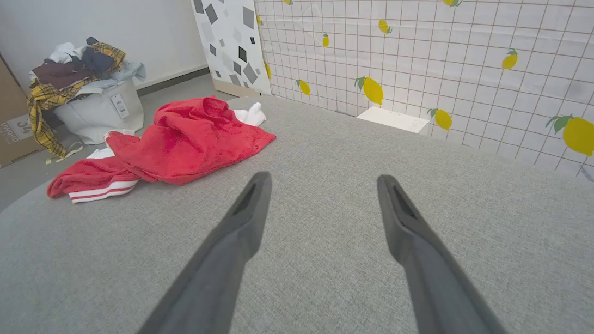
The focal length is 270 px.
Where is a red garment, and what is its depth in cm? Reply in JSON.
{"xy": [196, 141], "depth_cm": 31.2}
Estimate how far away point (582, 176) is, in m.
0.67
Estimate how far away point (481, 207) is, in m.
0.26
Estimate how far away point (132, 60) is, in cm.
163.9
